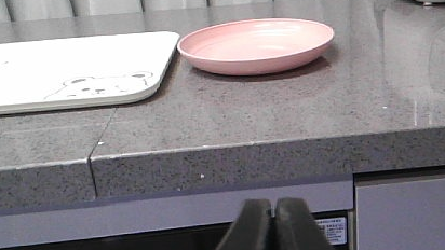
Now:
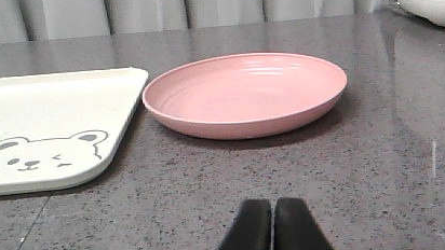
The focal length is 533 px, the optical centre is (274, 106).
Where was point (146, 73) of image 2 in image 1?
[177, 35]
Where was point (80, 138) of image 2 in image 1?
[132, 76]
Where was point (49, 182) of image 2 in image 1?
[116, 97]
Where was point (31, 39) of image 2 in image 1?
[76, 15]
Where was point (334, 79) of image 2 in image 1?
[324, 35]
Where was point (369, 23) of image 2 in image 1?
[362, 1]
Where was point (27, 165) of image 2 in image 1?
[97, 91]
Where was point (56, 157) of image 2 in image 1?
[117, 87]
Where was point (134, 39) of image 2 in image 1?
[163, 14]
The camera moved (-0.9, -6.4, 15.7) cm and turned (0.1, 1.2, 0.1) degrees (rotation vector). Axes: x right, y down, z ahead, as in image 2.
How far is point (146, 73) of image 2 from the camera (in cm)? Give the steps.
In image 1: (177, 35)
Lens distortion: small
With the camera's turn undone = (177, 35) rotated by (-0.1, -1.2, -0.1) degrees = (165, 36)
Shift in y = 36 - 73 = -37 px
Pixels from centre = 36 - 106 = -70 px
Depth = (focal length * move down - pixels from centre * move ahead) / shift = (533 * (-6.4) - (-70) * 15.7) / (-37) = (-3411.2 - (-1099)) / (-37) = -2312.2 / (-37) = 62.5 cm
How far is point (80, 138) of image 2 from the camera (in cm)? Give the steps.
In image 1: (132, 76)
Lens distortion: small
With the camera's turn undone = (132, 76) rotated by (-0.1, -1.2, -0.1) degrees = (120, 77)
Shift in y = 77 - 138 = -61 px
Pixels from centre = 77 - 106 = -29 px
Depth = (focal length * move down - pixels from centre * move ahead) / shift = (533 * (-6.4) - (-29) * 15.7) / (-61) = (-3411.2 - (-455.3)) / (-61) = -2955.9 / (-61) = 48.5 cm
